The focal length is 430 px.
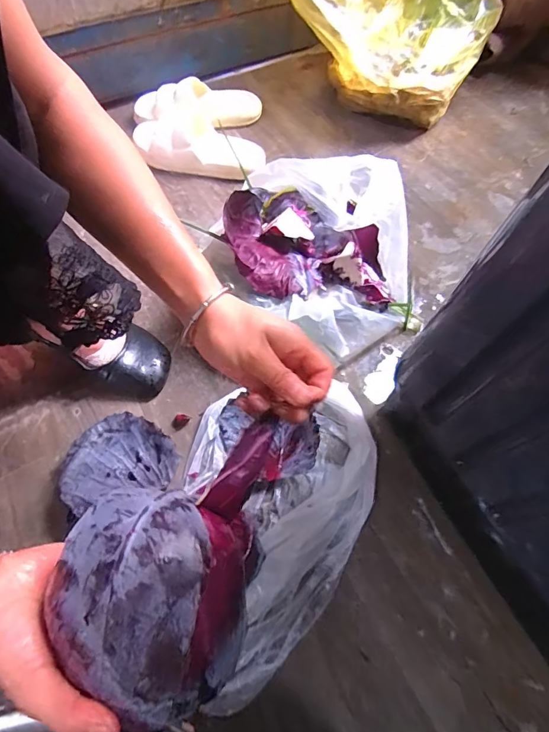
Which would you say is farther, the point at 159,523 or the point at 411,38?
the point at 411,38

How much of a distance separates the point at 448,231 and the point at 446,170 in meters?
0.152

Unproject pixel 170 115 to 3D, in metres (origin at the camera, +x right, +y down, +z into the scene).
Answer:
(-0.193, -0.465, 0.714)

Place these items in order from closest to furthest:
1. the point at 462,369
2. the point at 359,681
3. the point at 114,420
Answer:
the point at 462,369
the point at 359,681
the point at 114,420

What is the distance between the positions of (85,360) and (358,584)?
384 millimetres

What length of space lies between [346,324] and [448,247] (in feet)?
0.860

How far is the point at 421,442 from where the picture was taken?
1.514 ft

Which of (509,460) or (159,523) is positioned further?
(509,460)

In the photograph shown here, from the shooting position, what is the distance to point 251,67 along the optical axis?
82.4 cm

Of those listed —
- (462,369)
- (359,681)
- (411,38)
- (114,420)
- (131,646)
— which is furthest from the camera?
(411,38)

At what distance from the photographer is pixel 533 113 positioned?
855mm

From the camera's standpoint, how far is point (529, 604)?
424 millimetres

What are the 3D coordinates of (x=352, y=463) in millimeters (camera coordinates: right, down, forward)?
(84, 101, 497)

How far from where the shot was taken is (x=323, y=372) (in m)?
0.326

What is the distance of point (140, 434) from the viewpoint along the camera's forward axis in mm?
513

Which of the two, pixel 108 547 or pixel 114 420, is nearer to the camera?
pixel 108 547

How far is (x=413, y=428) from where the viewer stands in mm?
465

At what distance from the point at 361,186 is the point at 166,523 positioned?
534 mm

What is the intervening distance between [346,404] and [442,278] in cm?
26.7

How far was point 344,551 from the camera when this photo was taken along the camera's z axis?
0.490m

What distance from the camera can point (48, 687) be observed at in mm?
263

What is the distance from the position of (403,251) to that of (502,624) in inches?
16.81

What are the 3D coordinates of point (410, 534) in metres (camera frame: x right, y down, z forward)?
(0.143, 0.173, 0.501)
